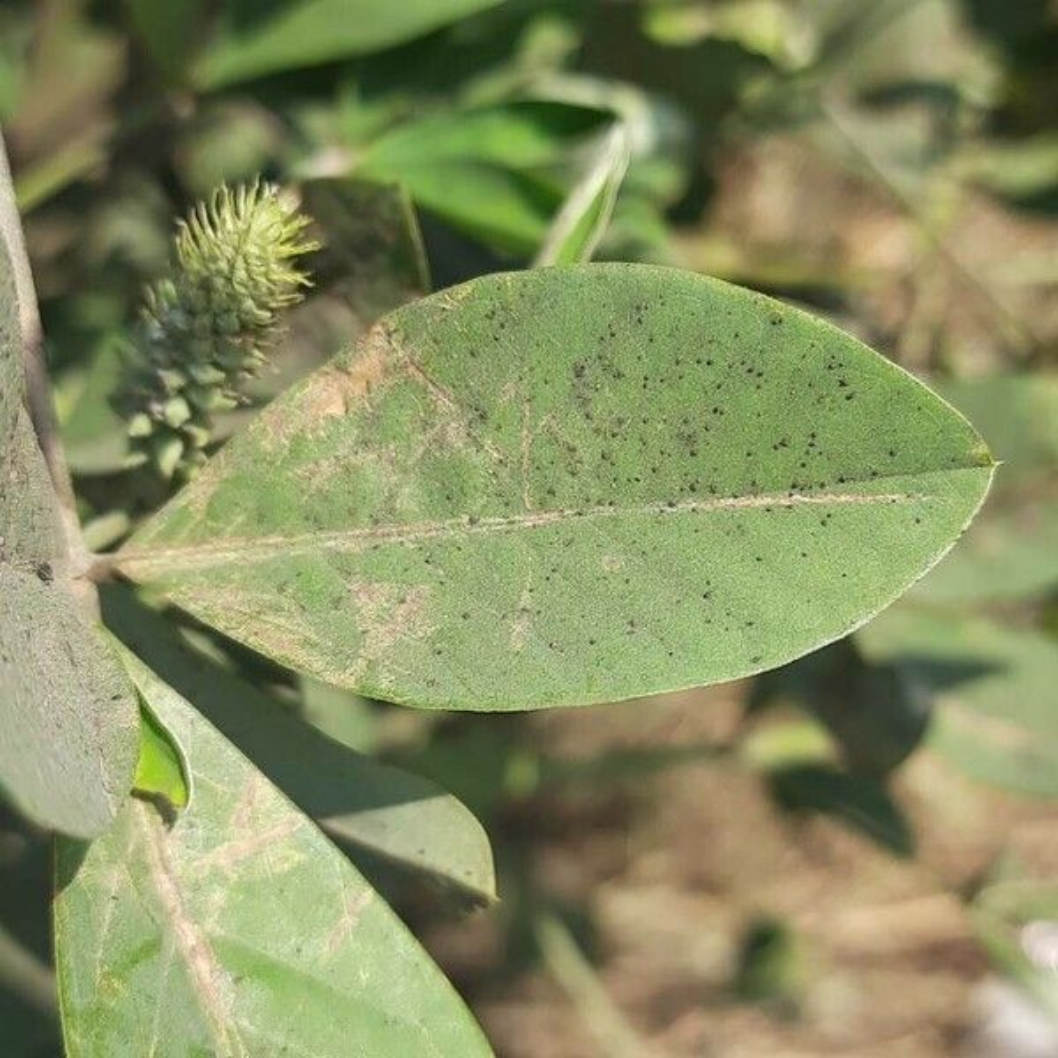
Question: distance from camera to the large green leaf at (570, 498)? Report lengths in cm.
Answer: The depth is 20.1 centimetres.

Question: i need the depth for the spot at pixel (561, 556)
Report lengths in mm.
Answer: About 200 millimetres from the camera.

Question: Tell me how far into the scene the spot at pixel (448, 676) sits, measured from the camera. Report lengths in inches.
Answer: The depth is 7.8 inches.

